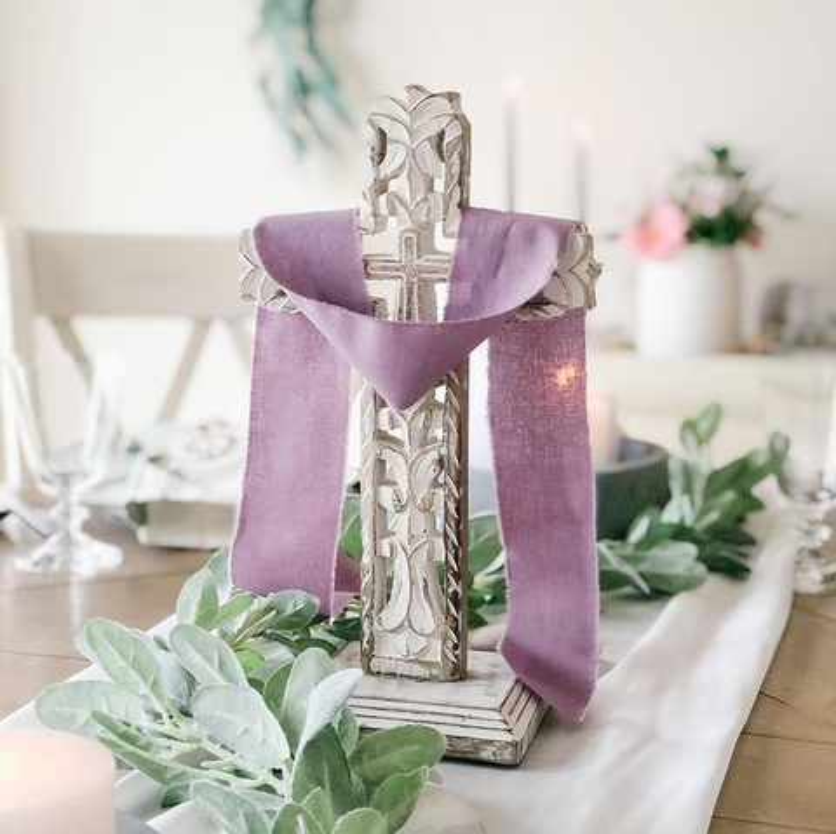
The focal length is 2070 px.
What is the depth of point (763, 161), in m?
3.68
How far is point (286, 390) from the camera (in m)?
1.35
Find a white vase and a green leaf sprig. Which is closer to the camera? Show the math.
White vase: pixel (688, 303), depth ≈ 347.0 cm
Green leaf sprig: pixel (648, 540), depth ≈ 161.8 cm
Comparison: 161.8 < 347.0
Answer: green leaf sprig
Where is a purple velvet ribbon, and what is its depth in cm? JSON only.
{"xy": [403, 376], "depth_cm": 125.5}
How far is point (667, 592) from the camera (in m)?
1.56
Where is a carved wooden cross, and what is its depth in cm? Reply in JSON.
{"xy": [425, 451], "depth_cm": 129.8}
